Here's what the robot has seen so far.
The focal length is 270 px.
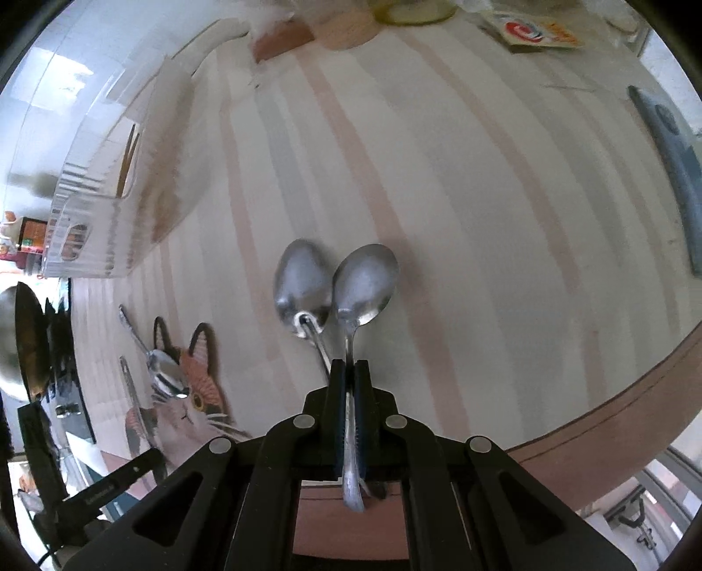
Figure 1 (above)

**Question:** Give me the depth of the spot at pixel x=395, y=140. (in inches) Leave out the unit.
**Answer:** 4.7

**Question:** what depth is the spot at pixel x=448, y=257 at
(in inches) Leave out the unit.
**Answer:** 4.3

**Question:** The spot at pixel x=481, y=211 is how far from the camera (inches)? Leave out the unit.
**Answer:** 4.1

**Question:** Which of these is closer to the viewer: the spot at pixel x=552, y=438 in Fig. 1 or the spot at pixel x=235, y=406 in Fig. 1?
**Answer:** spot at pixel x=552, y=438 in Fig. 1

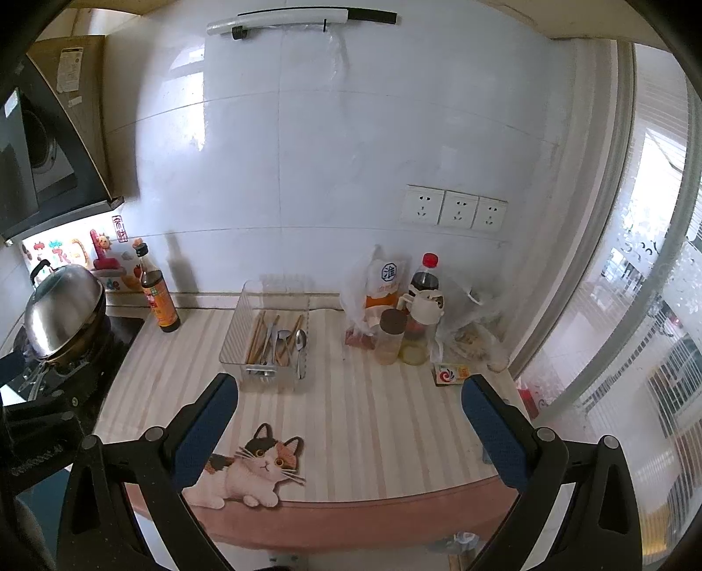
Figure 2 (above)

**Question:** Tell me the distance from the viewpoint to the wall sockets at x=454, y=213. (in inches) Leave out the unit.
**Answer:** 20.7

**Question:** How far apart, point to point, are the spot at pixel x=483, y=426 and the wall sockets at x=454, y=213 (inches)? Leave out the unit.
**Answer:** 20.8

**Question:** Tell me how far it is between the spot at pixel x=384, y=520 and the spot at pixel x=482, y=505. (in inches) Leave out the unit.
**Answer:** 6.8

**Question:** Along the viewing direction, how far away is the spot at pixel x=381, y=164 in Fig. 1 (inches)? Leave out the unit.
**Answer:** 4.8

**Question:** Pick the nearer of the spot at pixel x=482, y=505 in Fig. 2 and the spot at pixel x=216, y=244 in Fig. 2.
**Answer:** spot at pixel x=482, y=505 in Fig. 2

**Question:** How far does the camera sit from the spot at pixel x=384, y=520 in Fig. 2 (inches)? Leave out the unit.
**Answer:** 12.2

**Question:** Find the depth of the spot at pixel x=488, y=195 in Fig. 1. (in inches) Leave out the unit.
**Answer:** 4.1

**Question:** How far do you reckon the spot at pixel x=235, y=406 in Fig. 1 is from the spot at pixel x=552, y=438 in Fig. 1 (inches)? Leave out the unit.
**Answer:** 6.7

